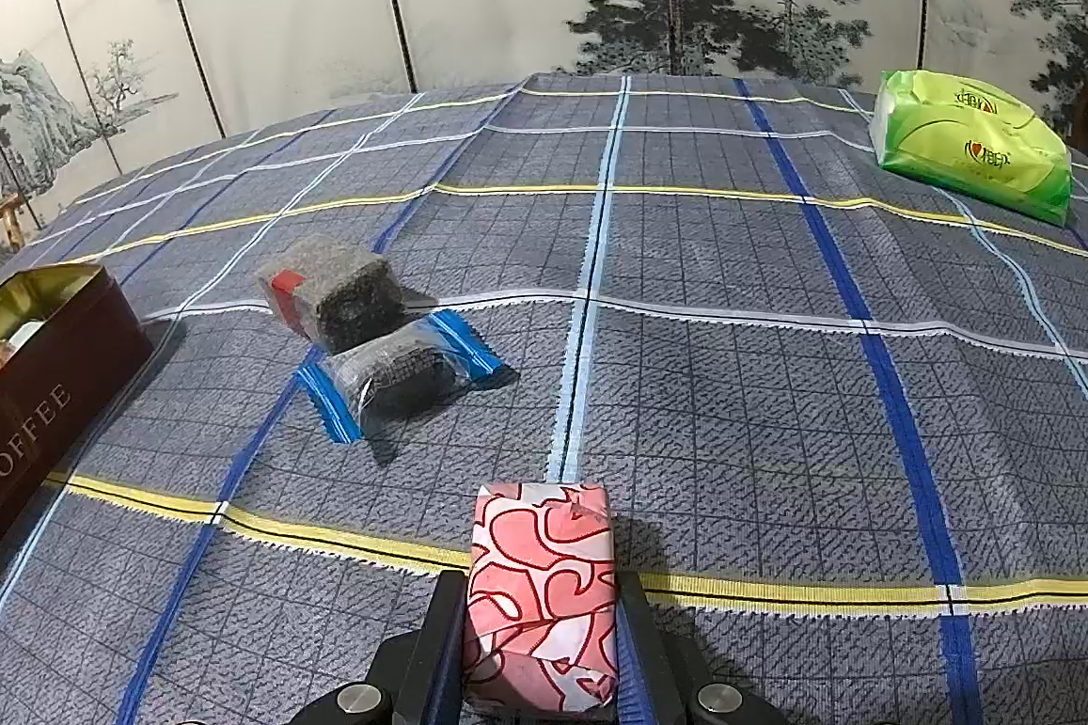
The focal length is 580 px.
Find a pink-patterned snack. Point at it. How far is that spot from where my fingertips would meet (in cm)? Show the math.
Where the fingertips would meet: pixel (540, 598), depth ≈ 12.9 cm
Pink-patterned snack: pixel (540, 631), depth ≈ 10.5 cm
Ahead = object depth - fingertip depth = 10.5 - 12.9 = -2.4 cm
Right of the fingertips ≈ 0.0 cm
Down from the fingertips ≈ 0.0 cm
Total distance = sqrt(ahead^2 + right^2 + down^2) = sqrt((-2.4)^2 + 0.0^2 + 0.0^2) = 2.4 cm
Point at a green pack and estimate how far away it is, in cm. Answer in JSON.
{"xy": [947, 130], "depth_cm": 23.8}
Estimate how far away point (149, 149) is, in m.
1.13
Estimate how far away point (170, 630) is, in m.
0.14
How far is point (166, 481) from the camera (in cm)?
17.6
